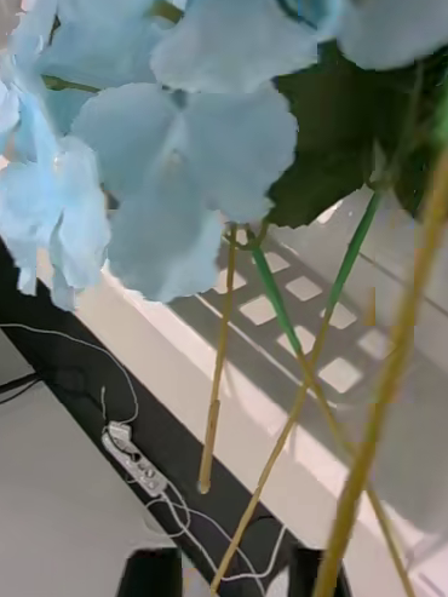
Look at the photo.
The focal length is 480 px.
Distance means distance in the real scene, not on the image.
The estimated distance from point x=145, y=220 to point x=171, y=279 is 0.6 inches.
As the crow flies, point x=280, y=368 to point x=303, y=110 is 4.2 inches.
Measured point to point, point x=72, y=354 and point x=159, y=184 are 72.9 inches apart.
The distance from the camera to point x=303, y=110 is 7.1 inches.
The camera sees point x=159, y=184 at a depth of 4.4 inches.
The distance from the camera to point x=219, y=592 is 64.3 inches.
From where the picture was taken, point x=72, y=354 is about 73.1 inches away.
